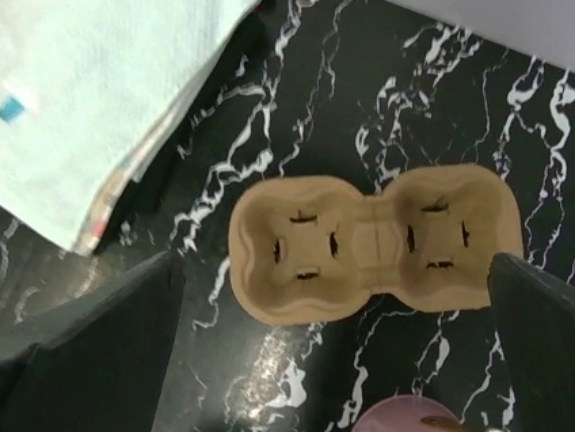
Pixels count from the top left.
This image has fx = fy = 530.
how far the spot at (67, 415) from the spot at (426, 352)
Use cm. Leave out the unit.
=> 39.7
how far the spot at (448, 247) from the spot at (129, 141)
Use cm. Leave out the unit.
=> 27.0
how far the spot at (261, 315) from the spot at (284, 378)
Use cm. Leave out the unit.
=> 9.4
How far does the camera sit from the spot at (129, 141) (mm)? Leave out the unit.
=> 435
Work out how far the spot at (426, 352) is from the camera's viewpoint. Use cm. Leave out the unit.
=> 44.8
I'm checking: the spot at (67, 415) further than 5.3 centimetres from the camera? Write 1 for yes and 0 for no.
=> 1
